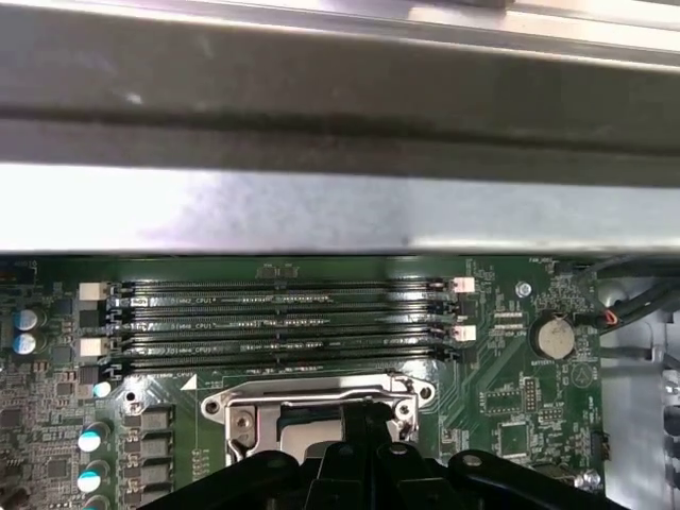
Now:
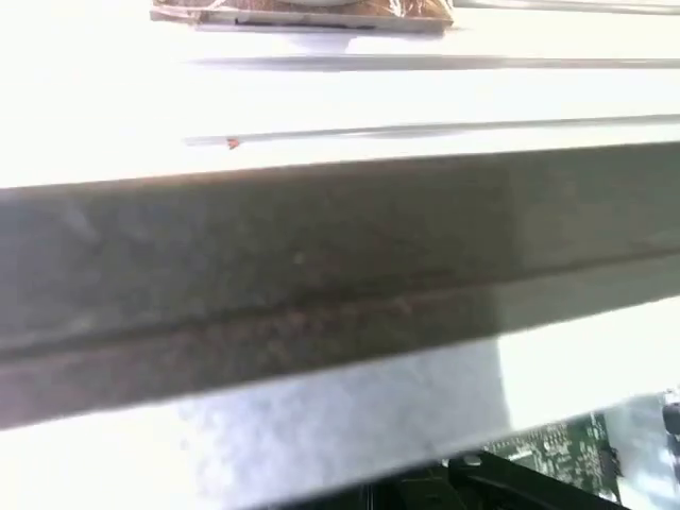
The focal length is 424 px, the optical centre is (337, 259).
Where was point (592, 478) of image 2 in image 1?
[579, 457]
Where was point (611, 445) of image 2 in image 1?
[604, 430]
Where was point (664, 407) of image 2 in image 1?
[667, 408]
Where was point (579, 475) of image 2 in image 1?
[567, 452]
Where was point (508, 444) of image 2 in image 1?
[503, 411]
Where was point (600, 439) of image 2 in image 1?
[595, 423]
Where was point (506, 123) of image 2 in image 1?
hidden
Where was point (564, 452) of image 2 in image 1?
[557, 428]
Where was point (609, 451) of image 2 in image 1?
[601, 435]
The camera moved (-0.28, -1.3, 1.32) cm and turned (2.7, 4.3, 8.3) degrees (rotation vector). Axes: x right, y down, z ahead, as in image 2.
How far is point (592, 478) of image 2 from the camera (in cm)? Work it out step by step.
Same point in image 1: (579, 457)
Lens distortion: small
Corrected for the turn = (579, 457) rotated by (-2.7, -4.3, -8.3) degrees = (570, 439)
Disparity in y = 439 - 478 = -39 px
Pixels from centre = 439 - 259 = 180 px
Depth = (focal length · move down - pixels from centre · move ahead) / disparity = (424 · (-1.3) - 180 · 1.32) / (-39) = (-551.2 - 237.6) / (-39) = -788.8 / (-39) = 20.2 cm
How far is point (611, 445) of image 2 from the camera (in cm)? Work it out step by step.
Same point in image 1: (604, 430)
Lens distortion: small
Corrected for the turn = (604, 430) rotated by (-2.7, -4.3, -8.3) degrees = (588, 408)
Disparity in y = 408 - 445 = -37 px
Pixels from centre = 408 - 259 = 149 px
Depth = (focal length · move down - pixels from centre · move ahead) / disparity = (424 · (-1.3) - 149 · 1.32) / (-37) = (-551.2 - 196.68) / (-37) = -747.88 / (-37) = 20.2 cm
